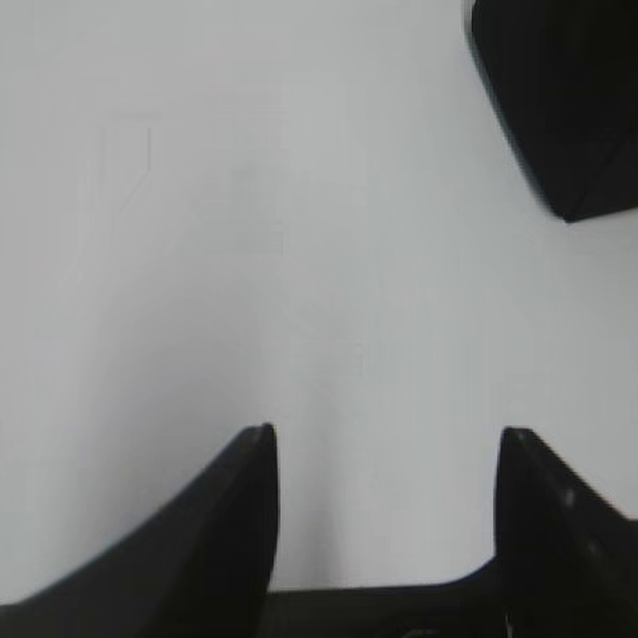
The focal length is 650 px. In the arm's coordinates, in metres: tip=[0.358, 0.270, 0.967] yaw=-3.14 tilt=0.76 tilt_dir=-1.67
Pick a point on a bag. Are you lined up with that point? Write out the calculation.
Bag: at (614, 108)
Spot straight below the gripper: (341, 536)
Offset right in the image ≈ 0.111 m
Offset up in the image ≈ 0.175 m
Image right, in the arm's axes = (cos(yaw), sin(yaw)) = (cos(-3.14), sin(-3.14)) = (-1.000, -0.002)
Image up, in the arm's axes = (-sin(yaw), cos(yaw)) = (0.002, -1.000)
Move = offset right × image right + offset up × image up = 0.111 × (-1.000, -0.002) + 0.175 × (0.002, -1.000) = (-0.111, -0.175) m
Goal = tip + move = (0.358, 0.270) + (-0.111, -0.175) = (0.247, 0.095) m
Length of the move = √((-0.111)² + (-0.175)²) = 0.207 m
Lined up (within 0.02 m)? 0.207 ≥ 0.02, so no
